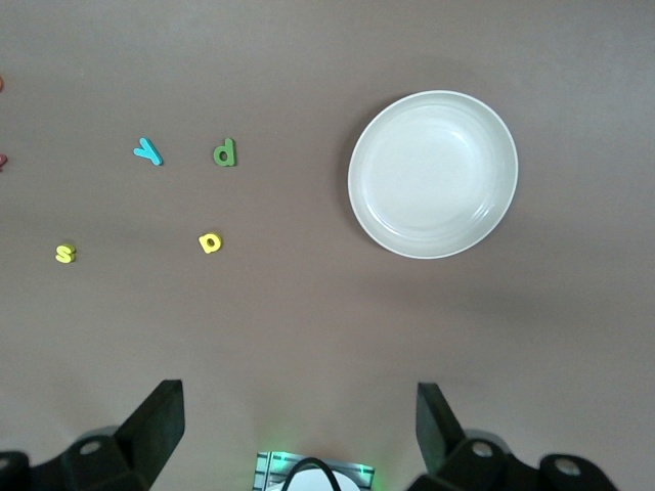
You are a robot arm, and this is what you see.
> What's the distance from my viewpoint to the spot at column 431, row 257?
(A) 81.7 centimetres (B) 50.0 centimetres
(B)
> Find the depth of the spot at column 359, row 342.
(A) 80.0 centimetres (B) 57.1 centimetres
(B)
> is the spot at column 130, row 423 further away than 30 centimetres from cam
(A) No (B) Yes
(A)
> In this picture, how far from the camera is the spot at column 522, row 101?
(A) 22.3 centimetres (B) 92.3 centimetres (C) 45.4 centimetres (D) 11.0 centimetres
(C)
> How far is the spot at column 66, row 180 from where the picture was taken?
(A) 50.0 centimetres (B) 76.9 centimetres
(A)
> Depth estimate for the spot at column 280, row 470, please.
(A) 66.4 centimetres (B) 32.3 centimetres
(A)
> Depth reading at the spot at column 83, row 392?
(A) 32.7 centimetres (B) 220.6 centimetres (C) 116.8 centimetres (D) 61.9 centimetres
(D)
